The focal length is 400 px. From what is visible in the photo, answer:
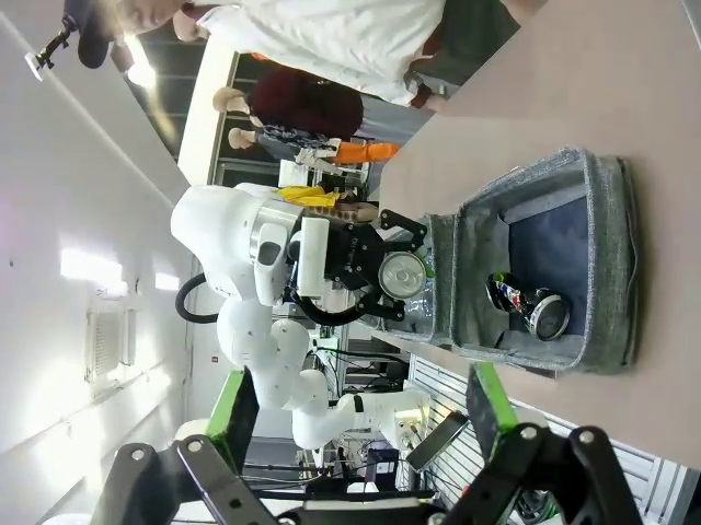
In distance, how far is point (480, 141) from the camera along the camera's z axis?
2.269 feet

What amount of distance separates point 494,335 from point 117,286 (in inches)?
135.61

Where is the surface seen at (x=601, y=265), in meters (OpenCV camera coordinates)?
(0.229, -0.005, 0.310)

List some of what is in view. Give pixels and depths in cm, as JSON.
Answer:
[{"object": "basket", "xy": [597, 257], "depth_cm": 31.0}]

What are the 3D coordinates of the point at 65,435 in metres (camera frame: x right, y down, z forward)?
(-1.895, 1.095, 1.966)

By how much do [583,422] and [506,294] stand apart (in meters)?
0.198

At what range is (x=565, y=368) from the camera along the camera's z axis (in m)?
0.321

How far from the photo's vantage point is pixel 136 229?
11.645 ft

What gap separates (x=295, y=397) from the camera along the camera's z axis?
108.6 centimetres

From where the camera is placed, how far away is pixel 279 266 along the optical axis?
1.397 ft

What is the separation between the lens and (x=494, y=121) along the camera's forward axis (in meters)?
0.640

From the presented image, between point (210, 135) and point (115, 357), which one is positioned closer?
point (115, 357)

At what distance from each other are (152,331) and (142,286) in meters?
0.632

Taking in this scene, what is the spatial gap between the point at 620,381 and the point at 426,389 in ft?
2.766

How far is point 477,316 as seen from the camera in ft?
1.915

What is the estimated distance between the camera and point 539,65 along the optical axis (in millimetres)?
499

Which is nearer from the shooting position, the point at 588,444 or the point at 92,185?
the point at 588,444
